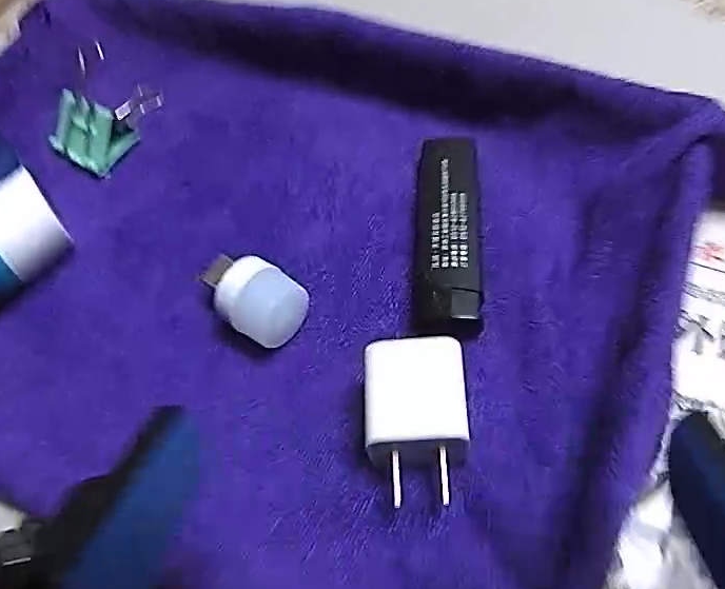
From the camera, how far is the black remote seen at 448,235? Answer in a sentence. The distance from the camera to the black remote seen at 448,235 is 21 cm.
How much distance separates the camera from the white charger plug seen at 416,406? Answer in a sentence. The distance between the lens and the white charger plug seen at 416,406 is 16 cm.
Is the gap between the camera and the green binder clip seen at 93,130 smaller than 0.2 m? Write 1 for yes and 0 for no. 0
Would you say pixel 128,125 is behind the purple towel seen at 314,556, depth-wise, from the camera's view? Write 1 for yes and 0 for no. 1
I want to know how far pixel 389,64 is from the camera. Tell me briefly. Measured from the camera, pixel 389,64 is 25 cm away.
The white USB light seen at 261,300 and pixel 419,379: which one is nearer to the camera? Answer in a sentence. Comparing how far the white USB light seen at 261,300 and pixel 419,379 are from the camera, the nearer is pixel 419,379.
